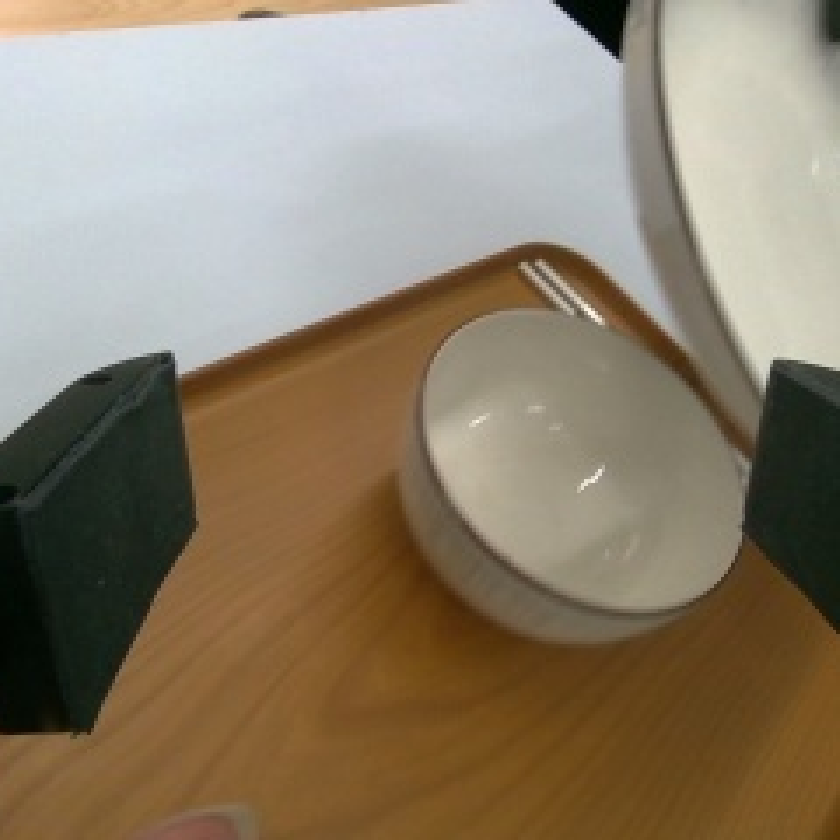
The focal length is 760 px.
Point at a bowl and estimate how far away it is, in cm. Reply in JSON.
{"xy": [572, 491], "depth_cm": 27.9}
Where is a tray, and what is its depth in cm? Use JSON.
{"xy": [323, 698], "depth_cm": 23.2}
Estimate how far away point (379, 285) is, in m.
0.352
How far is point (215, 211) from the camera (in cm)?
34.4
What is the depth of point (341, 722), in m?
0.230
